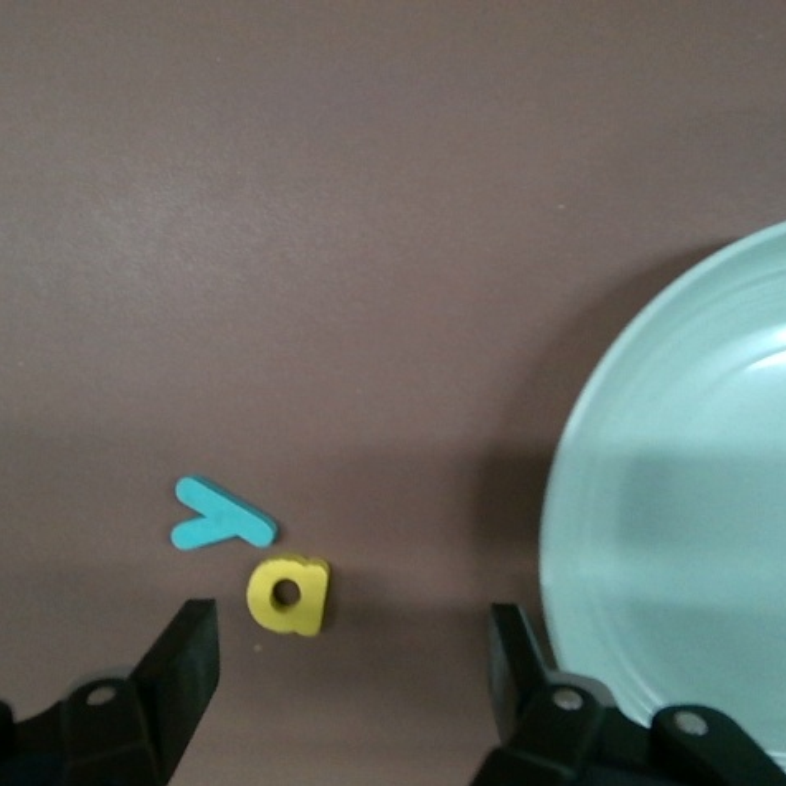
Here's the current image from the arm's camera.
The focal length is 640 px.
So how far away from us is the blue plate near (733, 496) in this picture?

approx. 20.4 centimeters

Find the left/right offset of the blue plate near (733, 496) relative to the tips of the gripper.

11.9 centimeters to the right

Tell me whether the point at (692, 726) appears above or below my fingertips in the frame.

below

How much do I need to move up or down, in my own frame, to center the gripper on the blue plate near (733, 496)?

2.4 centimeters up

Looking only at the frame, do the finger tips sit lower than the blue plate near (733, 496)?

yes

